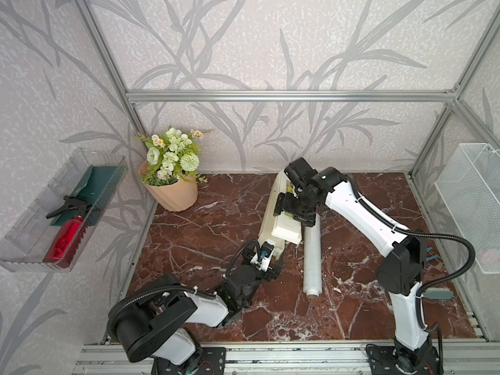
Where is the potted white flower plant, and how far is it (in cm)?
(169, 168), 88.1 cm
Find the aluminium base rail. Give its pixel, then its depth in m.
(99, 362), 0.763 m
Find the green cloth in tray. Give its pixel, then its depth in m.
(99, 181), 0.771 m
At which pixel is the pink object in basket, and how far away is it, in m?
(488, 258), 0.731 m
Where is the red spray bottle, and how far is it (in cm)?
(69, 239), 58.7 cm
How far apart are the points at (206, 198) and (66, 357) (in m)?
0.659
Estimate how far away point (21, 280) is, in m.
0.594
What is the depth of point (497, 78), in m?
0.811
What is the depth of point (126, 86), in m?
0.935
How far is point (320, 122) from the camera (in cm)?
107.8
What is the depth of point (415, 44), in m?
0.857
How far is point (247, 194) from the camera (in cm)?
115.3
